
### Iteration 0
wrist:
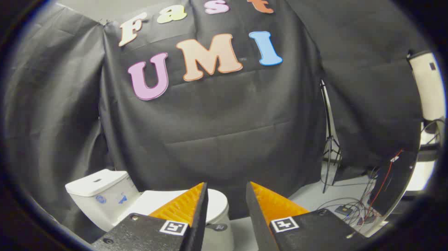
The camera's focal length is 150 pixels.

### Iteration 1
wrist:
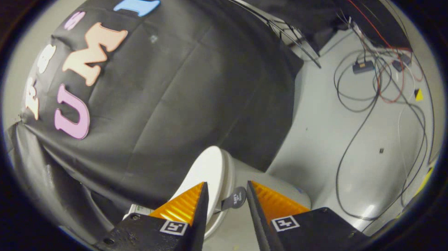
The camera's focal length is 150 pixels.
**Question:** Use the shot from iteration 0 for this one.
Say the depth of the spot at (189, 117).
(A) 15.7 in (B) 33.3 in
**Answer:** (B) 33.3 in

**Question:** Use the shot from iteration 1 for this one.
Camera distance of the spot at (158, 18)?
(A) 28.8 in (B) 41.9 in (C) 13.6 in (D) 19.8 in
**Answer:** (D) 19.8 in

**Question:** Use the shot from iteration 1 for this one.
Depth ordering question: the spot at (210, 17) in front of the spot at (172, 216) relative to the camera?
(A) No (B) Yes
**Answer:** (A) No

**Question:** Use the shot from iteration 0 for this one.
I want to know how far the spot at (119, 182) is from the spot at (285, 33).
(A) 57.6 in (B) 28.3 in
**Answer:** (A) 57.6 in

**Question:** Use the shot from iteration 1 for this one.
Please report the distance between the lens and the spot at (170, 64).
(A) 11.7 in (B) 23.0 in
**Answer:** (B) 23.0 in

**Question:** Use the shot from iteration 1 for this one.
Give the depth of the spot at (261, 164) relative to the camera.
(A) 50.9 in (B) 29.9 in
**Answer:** (B) 29.9 in

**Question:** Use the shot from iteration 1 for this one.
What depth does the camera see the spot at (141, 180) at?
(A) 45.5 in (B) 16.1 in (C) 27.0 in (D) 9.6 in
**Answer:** (C) 27.0 in

